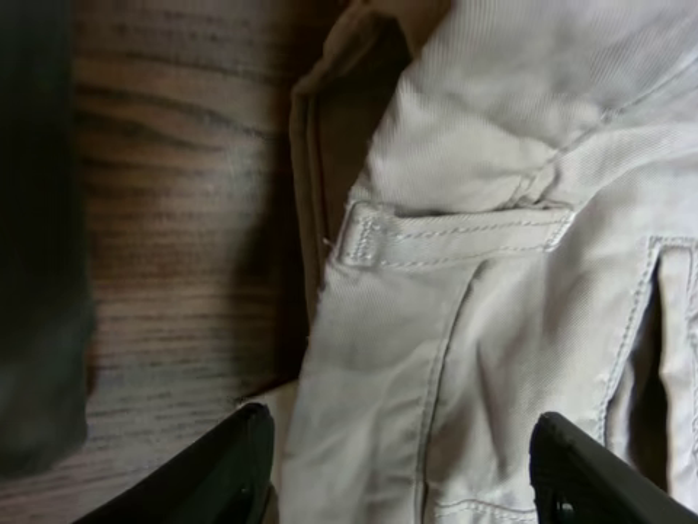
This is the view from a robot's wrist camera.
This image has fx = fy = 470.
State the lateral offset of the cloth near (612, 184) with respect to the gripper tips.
Roughly 0.063 metres right.

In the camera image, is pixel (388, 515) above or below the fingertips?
In the camera image, pixel (388, 515) is below the fingertips.

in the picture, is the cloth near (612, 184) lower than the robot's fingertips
No.

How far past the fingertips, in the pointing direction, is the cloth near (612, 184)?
0.067 metres more.

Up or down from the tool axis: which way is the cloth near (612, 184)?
Move the gripper up.

